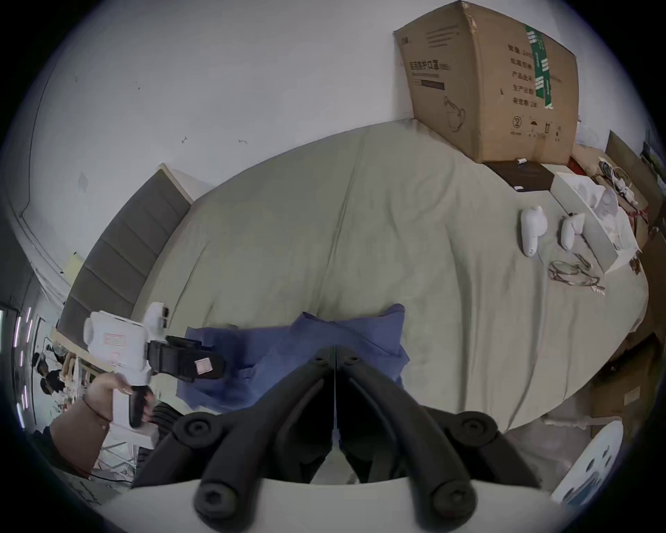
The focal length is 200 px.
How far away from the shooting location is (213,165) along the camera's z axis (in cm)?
96.5

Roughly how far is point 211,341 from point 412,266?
384 millimetres

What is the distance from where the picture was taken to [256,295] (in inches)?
14.92

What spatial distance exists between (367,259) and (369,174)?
0.304 meters

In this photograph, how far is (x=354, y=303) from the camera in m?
0.304

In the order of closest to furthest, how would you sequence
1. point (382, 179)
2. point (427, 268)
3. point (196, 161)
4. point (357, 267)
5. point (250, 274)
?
point (427, 268) < point (357, 267) < point (250, 274) < point (382, 179) < point (196, 161)

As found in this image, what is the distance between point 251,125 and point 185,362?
1104 mm

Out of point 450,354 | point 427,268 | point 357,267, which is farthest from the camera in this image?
point 357,267

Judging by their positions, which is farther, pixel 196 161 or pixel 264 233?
pixel 196 161

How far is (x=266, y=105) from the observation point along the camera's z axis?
0.740 meters

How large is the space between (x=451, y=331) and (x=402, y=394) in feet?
0.721

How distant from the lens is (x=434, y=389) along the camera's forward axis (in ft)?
0.639

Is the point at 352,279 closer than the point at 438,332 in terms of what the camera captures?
No

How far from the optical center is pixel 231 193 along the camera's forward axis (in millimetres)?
822

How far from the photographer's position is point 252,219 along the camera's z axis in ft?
1.885

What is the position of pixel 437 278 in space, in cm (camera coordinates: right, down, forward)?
(16.5, 1.8, 28.1)

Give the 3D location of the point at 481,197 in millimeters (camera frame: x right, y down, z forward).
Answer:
(339, -157, 347)

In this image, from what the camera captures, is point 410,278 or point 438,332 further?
point 410,278

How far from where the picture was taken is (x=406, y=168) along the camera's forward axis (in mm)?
485

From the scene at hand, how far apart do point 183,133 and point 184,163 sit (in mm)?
216

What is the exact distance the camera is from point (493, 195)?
1.115 ft

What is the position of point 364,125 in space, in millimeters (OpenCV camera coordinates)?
(167, -739, 855)

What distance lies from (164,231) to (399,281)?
1.261 meters
